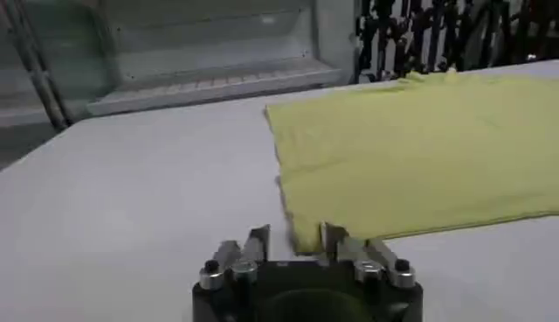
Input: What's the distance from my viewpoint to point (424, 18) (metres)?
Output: 1.20
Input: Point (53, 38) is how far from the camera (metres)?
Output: 0.89
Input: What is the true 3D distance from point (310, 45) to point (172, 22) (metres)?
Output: 0.63
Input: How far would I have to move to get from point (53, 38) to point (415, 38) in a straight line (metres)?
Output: 1.33
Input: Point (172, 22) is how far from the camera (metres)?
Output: 1.23
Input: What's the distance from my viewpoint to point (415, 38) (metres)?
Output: 1.22
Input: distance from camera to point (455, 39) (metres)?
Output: 1.34
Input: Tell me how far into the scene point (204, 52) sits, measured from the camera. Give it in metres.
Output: 1.30
